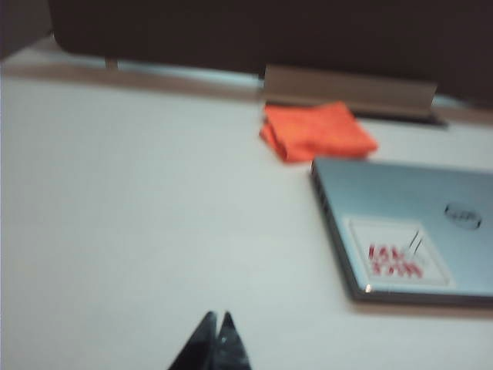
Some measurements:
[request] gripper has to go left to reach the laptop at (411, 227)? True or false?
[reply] False
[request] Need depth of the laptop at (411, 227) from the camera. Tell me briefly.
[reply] Seen from the camera, the laptop at (411, 227) lies at a depth of 38.5cm.
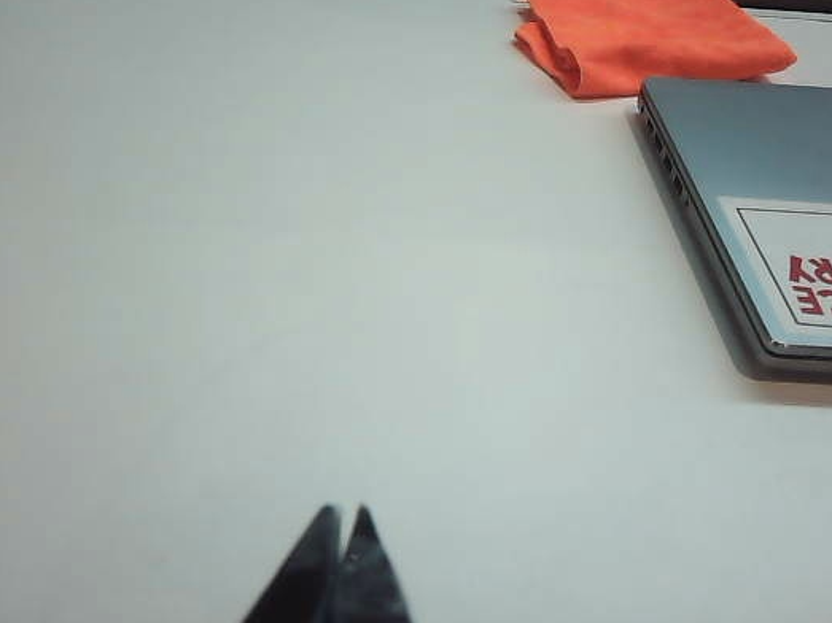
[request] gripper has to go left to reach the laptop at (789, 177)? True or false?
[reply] False
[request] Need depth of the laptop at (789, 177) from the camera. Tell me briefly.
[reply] Seen from the camera, the laptop at (789, 177) lies at a depth of 36.1cm.
